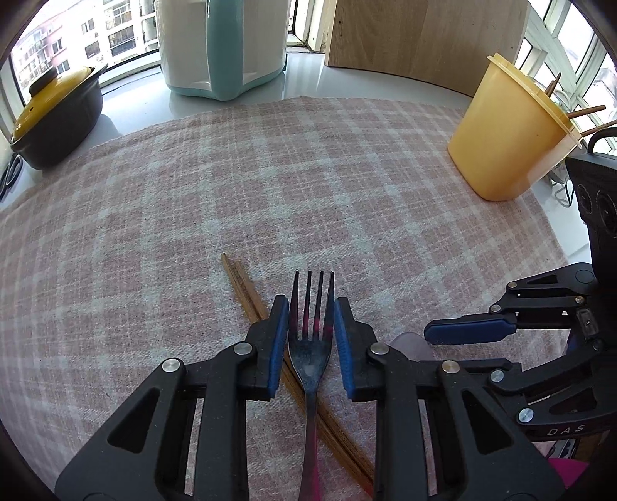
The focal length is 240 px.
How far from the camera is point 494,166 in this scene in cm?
17.5

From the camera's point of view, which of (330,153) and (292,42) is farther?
(292,42)

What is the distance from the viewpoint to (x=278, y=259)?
0.486 ft

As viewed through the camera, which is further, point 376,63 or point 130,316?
point 376,63

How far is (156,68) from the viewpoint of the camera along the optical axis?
0.870 ft

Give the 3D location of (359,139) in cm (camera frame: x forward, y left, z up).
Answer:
(21.4, -5.0, 10.2)

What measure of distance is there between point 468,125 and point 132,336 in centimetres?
34.8

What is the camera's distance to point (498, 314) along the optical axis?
0.331 feet

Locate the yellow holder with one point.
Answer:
(505, 139)

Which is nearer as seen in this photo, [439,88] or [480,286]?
[480,286]

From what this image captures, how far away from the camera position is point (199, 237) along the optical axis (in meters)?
0.146

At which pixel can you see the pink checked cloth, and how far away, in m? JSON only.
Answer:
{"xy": [270, 185], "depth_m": 0.173}

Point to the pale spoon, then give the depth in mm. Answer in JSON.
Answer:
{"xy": [409, 343], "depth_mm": 133}

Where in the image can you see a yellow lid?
[54,95]

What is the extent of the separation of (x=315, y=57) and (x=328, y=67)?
0.171ft

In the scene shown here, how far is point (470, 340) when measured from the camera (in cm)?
11.1

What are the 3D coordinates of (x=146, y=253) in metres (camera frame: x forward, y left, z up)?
(0.135, 0.112, -0.007)

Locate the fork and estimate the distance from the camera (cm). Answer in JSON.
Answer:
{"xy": [311, 347], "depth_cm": 12.1}

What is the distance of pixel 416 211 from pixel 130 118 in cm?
33.8

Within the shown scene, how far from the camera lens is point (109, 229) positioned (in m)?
0.137

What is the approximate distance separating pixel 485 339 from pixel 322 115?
24.7cm

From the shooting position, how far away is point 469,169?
0.681 feet
